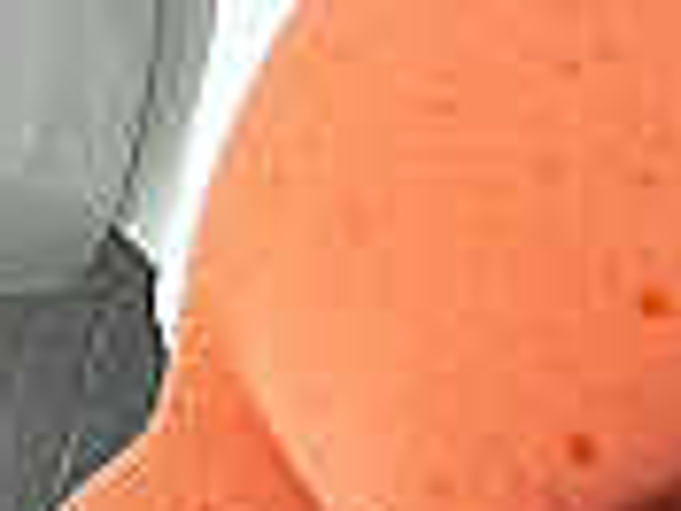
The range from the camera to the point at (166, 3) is 0.49 m.
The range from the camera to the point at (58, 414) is 0.76 m.
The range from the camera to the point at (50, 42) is 0.44 m.
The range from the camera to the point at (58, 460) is 0.78 m.
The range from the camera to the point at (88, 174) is 0.48 m.
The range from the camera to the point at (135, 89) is 0.48 m.
